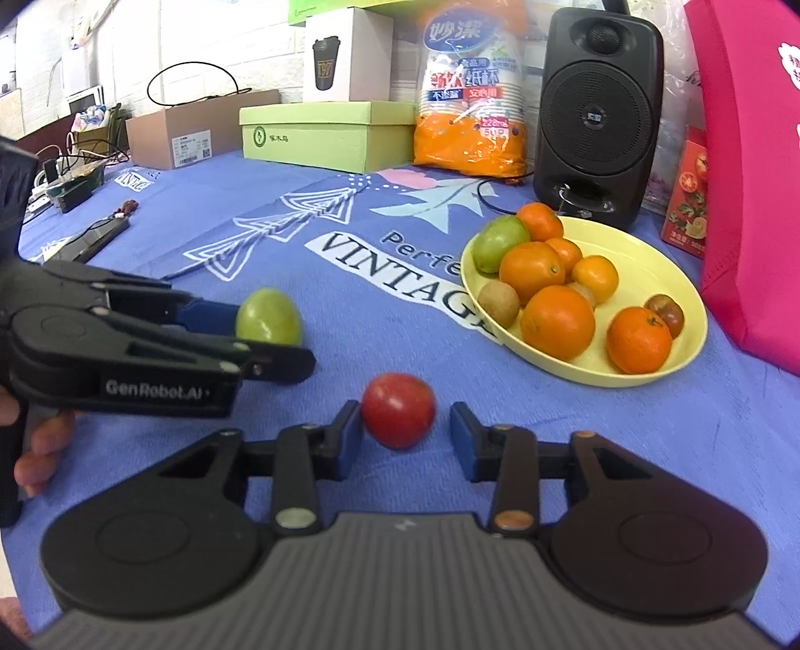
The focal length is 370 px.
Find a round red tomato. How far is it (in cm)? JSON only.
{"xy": [399, 410], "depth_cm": 14.3}
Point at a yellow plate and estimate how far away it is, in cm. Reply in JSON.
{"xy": [665, 260], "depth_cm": 24.8}
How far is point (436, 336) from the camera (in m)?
0.215
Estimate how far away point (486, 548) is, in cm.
4.9
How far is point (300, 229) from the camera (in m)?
0.317
